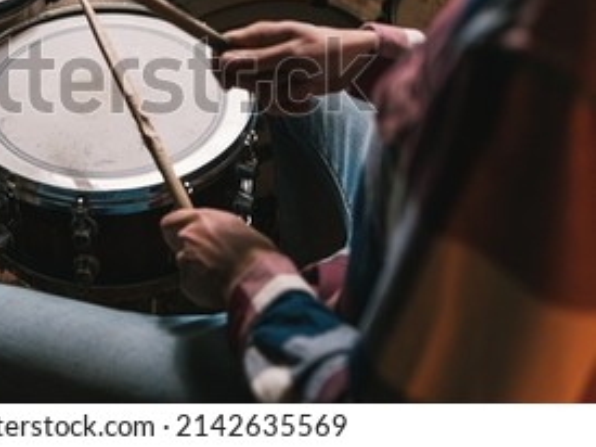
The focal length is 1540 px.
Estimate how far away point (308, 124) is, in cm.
167.9
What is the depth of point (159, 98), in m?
1.696
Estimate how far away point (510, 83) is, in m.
1.050
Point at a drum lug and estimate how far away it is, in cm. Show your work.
Position in the image: (248, 179)
Edge pixels: (243, 218), (252, 131)
Size in the image = sqrt((252 - 243)**2 + (218 - 131)**2) = 87 px
Actual size ~ 9.4 cm
Distance = focal length * actual size / size in the image = 1540 * 9.4 / 87 = 166.4 cm
